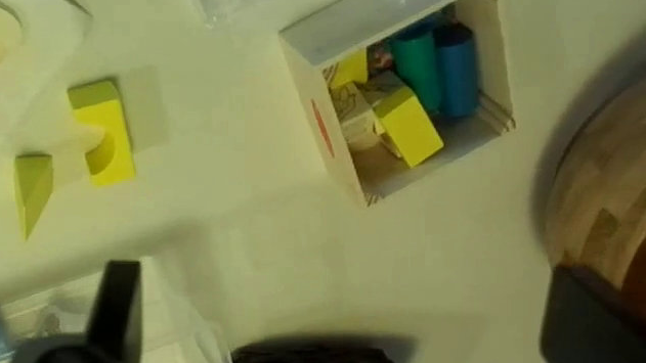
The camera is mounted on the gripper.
(1) Give the depth of the small block box @ <399, 83> relative to the camera. In centimetres, please.
Solution: ~56 cm
(2) How far away from the viewer does the surface at <496, 111> sit in centimetres?
Solution: ~59 cm
(3) Say the depth of the surface at <454, 262>. In centimetres, please.
Solution: ~73 cm
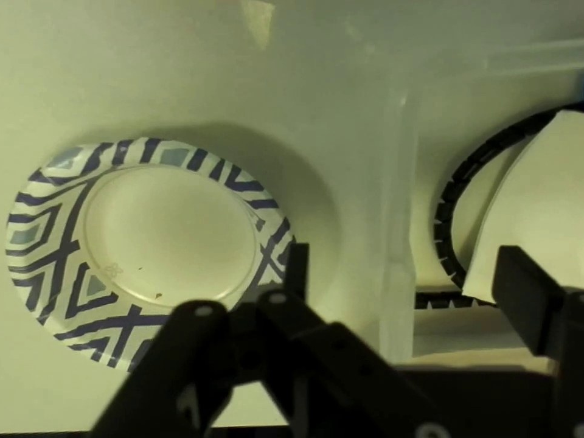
(4) Give the depth of the patterned paper plate @ <170, 236> relative to the camera. In centimetres, please.
Solution: ~27 cm
(5) How far away from the viewer does the surface at <545, 149> sit in centimetres?
Solution: ~24 cm
(6) Say the depth of the surface at <251, 406>. In centimetres, please.
Solution: ~34 cm
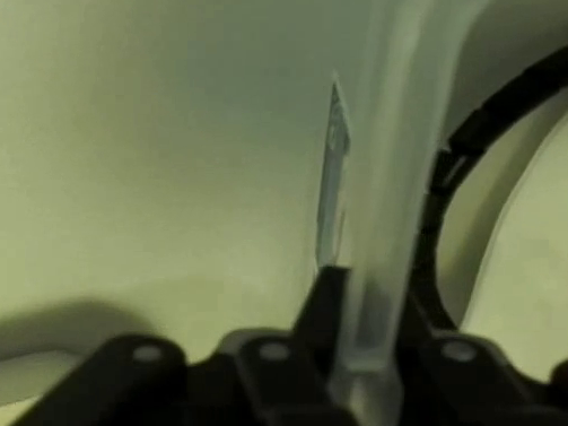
(7) Give the depth of the surface at <134, 158> relative to the camera. In centimetres, please.
Solution: ~23 cm
(8) How far away from the viewer does the surface at <151, 177> sit in centimetres?
Solution: ~24 cm
(9) Say the depth of the surface at <474, 211>. In centimetres, please.
Solution: ~25 cm
